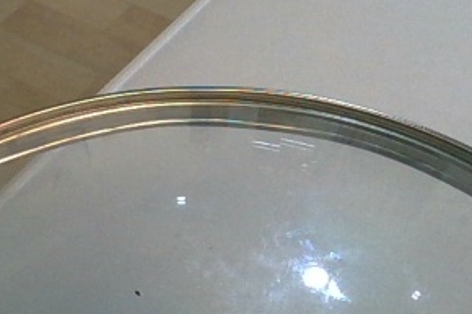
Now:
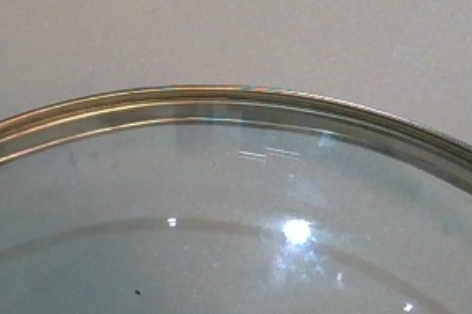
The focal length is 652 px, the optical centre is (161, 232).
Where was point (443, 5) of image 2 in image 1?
hidden
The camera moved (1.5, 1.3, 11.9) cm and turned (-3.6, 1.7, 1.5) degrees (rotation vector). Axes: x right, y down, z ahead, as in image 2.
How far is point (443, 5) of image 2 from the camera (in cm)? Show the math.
In image 1: hidden, so can't triangulate
Depth by eye ≈ 25.5 cm
